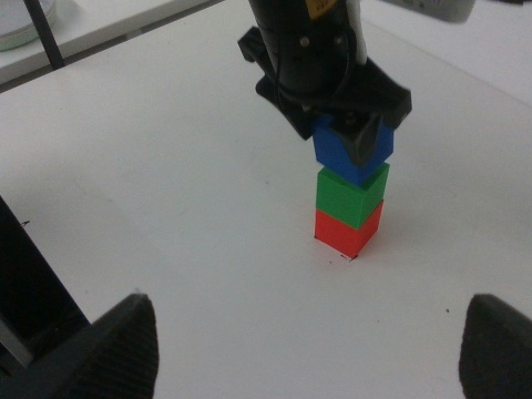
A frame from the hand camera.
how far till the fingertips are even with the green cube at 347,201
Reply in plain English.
To be level with the green cube at 347,201, the gripper must still advance 33.4 centimeters.

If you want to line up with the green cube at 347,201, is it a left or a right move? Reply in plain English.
Aligning the TCP with the green cube at 347,201 requires a shift to the right.

